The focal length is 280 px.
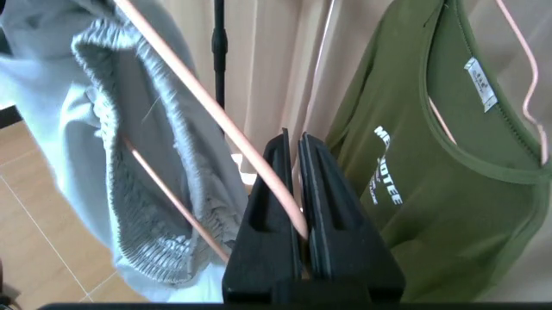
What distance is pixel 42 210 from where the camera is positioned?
3.858 feet

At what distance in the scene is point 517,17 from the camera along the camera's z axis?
43.0cm

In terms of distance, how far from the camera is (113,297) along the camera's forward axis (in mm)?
993
